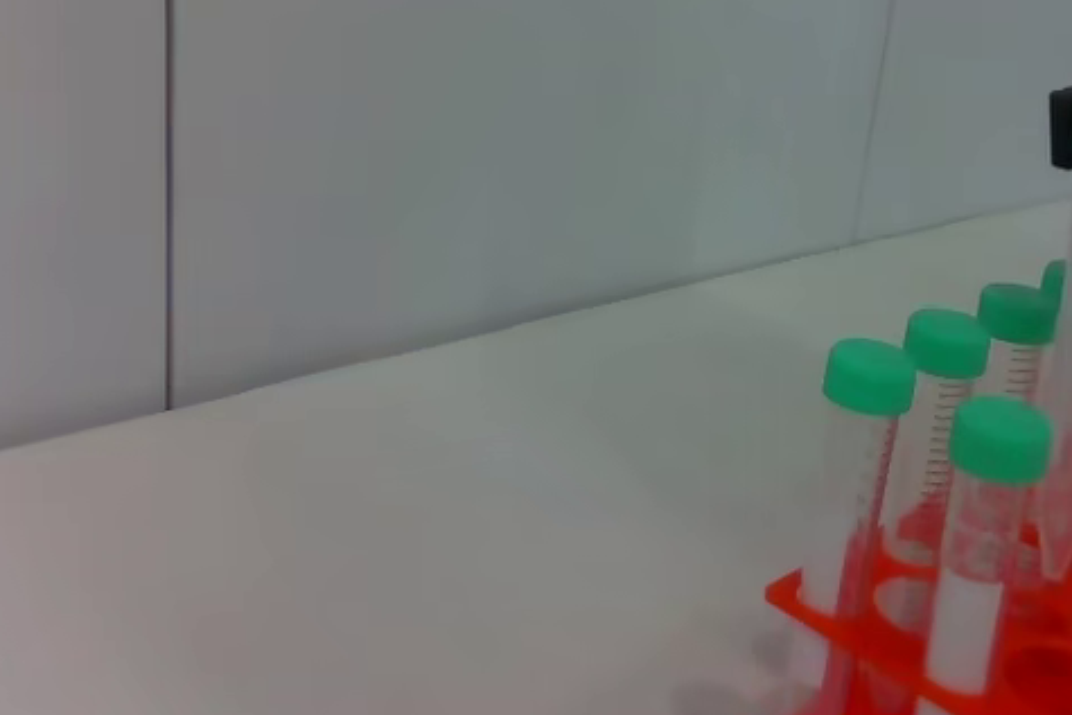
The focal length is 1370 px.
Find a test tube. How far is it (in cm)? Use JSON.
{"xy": [1000, 434], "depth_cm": 29.4}
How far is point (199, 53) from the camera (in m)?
0.483
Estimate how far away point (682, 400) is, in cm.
56.2
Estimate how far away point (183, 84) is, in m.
0.483
